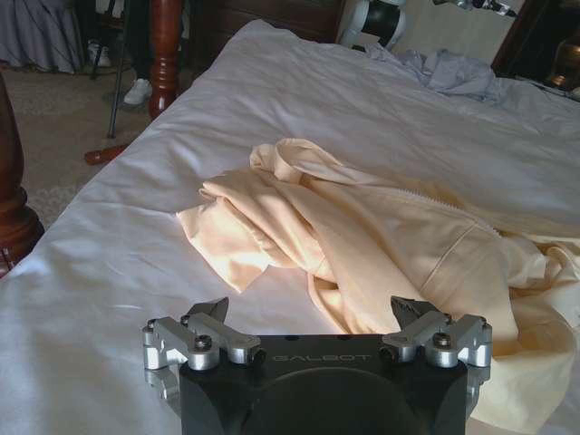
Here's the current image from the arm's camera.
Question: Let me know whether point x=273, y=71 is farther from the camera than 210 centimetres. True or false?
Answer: false

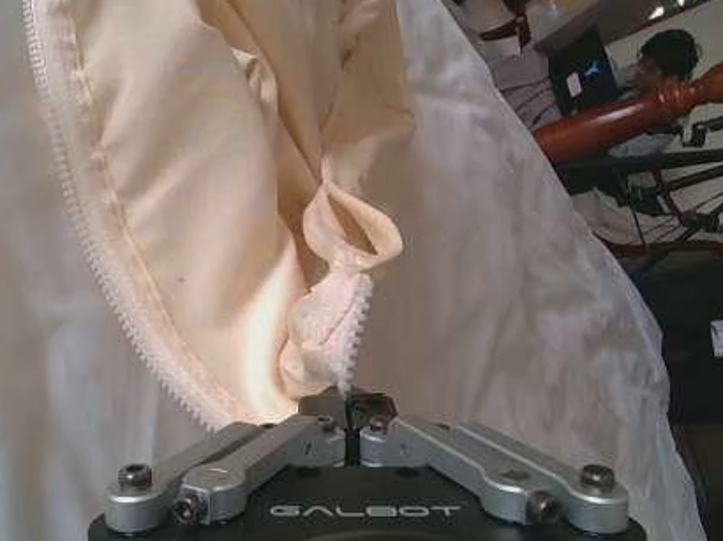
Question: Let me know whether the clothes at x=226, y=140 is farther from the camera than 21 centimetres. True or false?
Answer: true

